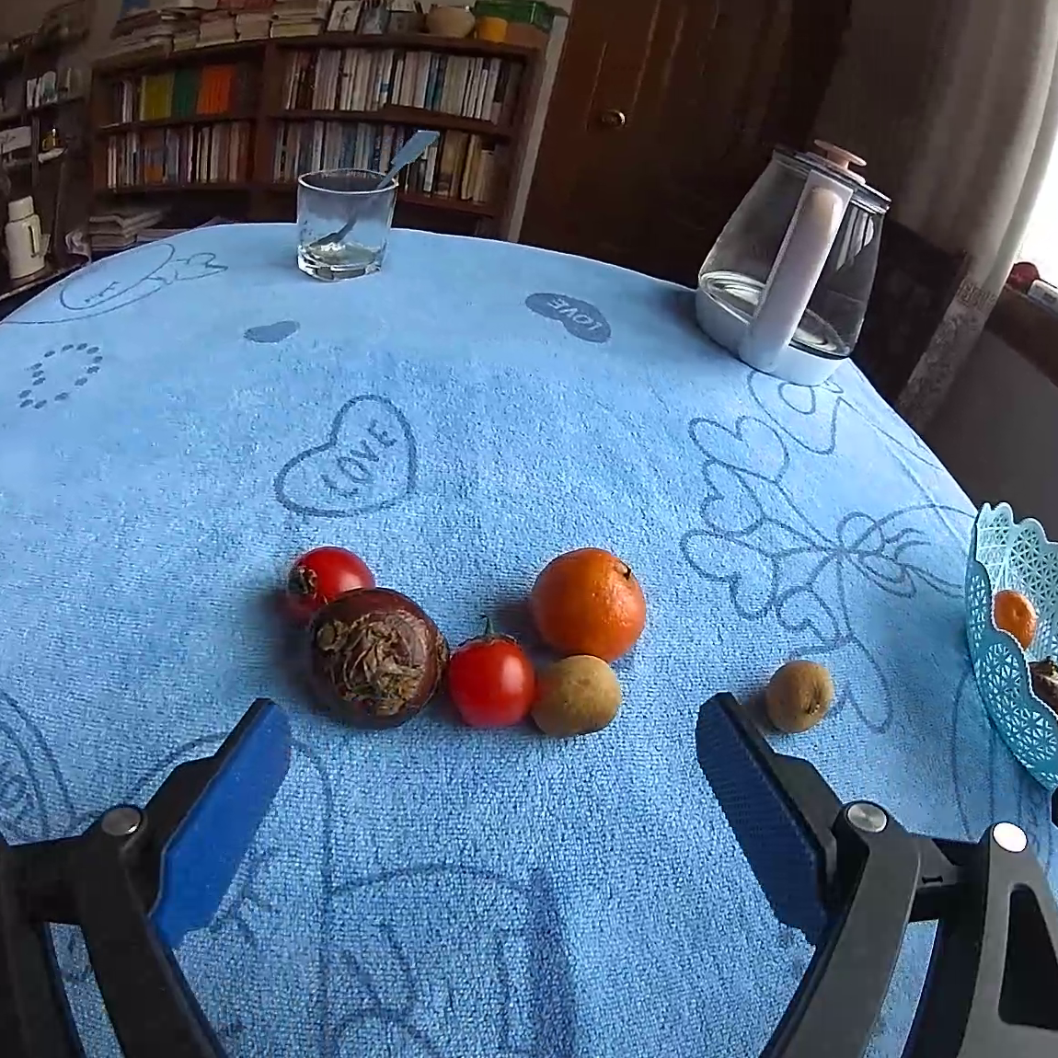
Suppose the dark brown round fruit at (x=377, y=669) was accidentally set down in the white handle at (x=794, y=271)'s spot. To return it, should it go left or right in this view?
left

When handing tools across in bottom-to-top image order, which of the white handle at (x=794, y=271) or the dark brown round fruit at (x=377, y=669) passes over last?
the white handle

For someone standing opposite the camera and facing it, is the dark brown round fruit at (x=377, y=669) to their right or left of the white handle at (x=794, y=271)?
right

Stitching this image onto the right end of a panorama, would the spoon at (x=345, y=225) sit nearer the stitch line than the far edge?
yes

